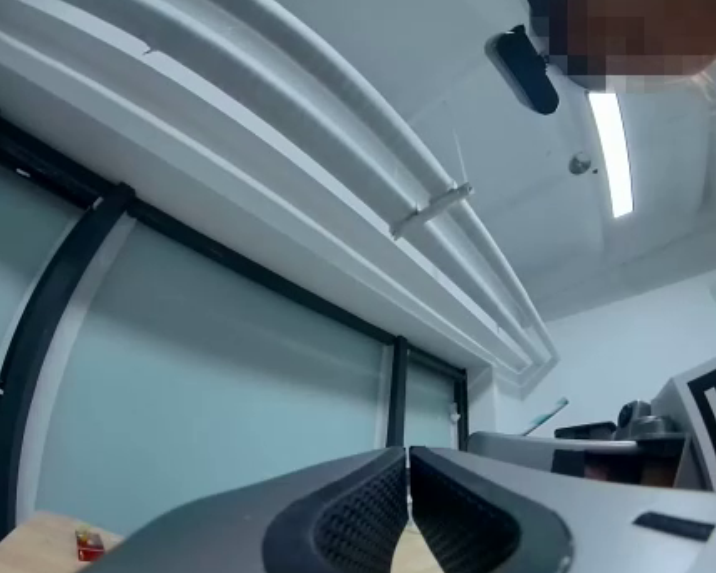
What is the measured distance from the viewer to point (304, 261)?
108.5 cm

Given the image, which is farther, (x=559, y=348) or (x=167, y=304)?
(x=559, y=348)

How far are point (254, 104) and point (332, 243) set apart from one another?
61.3 centimetres

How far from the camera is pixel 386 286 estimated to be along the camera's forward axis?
1273 millimetres

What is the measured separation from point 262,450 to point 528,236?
116.00 inches

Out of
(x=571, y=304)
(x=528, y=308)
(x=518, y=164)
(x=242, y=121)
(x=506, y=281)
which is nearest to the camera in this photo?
(x=242, y=121)

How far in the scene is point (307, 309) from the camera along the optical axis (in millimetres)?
1304

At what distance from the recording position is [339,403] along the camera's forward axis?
1202 mm

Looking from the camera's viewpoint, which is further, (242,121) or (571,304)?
(571,304)

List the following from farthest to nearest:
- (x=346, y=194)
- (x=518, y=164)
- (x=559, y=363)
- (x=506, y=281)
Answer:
1. (x=559, y=363)
2. (x=518, y=164)
3. (x=506, y=281)
4. (x=346, y=194)

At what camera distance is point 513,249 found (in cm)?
253.6

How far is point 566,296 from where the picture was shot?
2352 mm

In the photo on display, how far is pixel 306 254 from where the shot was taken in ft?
3.45

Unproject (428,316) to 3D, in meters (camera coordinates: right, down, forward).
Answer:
(0.417, 0.177, 1.452)

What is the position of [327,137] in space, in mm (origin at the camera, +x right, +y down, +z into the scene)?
(-114, -514, 828)

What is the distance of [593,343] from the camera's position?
187.1 centimetres

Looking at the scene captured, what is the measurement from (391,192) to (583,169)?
1.66 m

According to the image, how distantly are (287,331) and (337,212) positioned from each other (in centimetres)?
59.4

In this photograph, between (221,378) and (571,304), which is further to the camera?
(571,304)

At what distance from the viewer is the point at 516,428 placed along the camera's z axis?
1830 millimetres

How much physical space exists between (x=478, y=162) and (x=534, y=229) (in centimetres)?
104.2

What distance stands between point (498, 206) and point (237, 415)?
8.445ft

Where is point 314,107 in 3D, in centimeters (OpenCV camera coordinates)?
(-16.1, -60.7, 78.4)
